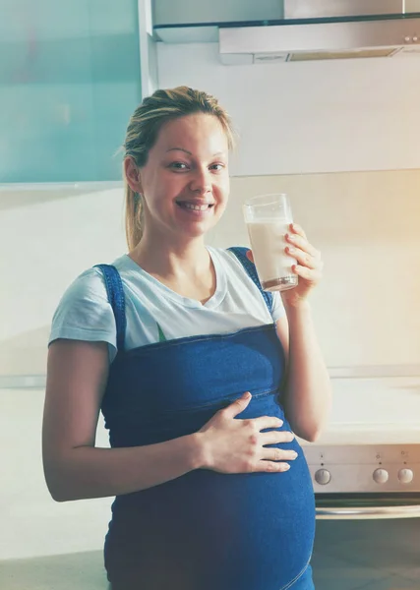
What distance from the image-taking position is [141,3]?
205cm

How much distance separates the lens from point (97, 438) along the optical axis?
2.10 m

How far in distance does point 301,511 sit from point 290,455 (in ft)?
0.30

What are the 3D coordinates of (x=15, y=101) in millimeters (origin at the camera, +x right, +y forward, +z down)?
(-534, 2143, -530)

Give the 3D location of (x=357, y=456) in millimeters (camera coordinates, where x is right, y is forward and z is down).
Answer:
(350, 1853, 384)

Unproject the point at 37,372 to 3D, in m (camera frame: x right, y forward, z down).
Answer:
(-0.57, 2.59, 0.26)

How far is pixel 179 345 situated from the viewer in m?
1.16

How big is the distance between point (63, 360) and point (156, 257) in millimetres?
257

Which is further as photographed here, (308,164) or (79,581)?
(308,164)

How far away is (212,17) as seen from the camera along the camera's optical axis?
7.46ft

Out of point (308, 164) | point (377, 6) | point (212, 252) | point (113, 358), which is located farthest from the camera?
point (308, 164)

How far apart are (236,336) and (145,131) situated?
0.36 m

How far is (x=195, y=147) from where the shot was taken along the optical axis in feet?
3.99

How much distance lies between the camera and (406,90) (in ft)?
7.86

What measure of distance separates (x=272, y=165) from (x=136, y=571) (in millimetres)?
1510

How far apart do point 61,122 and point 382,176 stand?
3.30 ft

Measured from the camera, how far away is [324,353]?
252cm

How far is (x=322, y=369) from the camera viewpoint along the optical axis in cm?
131

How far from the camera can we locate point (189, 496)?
115 cm

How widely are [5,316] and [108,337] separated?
156 centimetres

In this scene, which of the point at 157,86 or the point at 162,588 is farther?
the point at 157,86

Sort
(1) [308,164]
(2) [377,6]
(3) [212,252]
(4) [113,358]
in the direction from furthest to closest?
1. (1) [308,164]
2. (2) [377,6]
3. (3) [212,252]
4. (4) [113,358]

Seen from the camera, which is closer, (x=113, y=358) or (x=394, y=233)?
(x=113, y=358)
